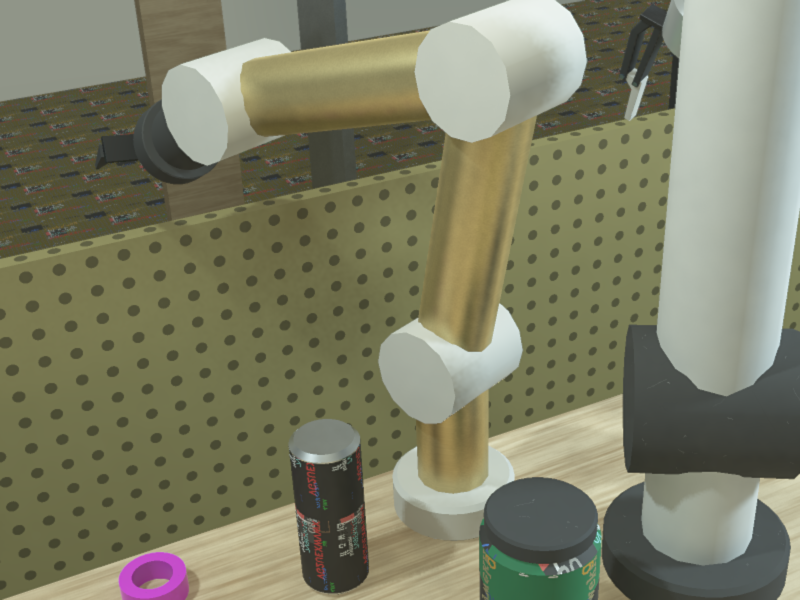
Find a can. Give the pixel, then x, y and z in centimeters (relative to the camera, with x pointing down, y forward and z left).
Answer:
[330, 505], at (15.1, 82.6, 5.1)

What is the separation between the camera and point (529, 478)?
2.596ft

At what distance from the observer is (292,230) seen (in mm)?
1141

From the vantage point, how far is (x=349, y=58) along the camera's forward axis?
2.569ft

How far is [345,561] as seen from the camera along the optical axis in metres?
0.855

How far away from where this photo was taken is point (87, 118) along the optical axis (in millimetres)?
4611

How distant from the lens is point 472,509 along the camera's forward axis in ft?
2.973

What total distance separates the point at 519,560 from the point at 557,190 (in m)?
0.617

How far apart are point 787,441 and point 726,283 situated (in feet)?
0.410

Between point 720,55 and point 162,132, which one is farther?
point 162,132

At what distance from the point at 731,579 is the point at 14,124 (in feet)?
14.023

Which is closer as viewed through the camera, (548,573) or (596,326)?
(548,573)

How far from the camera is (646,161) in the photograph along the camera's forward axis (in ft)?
4.307

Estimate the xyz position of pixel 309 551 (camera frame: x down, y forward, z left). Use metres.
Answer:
(0.191, 0.855, 0.069)

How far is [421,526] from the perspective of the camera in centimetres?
92.1

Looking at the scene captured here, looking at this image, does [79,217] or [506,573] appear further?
[79,217]

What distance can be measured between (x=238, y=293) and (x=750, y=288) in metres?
0.574

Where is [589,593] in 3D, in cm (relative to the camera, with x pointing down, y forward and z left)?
(19.8, 75.9, -12.8)
